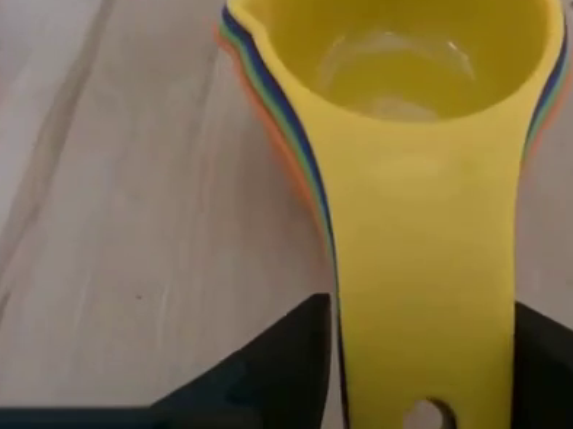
Cam-frame TCP up/down to face the smooth yellow cup ... up
the smooth yellow cup offset from the fingertips along pointing direction (centimetres) ... 5
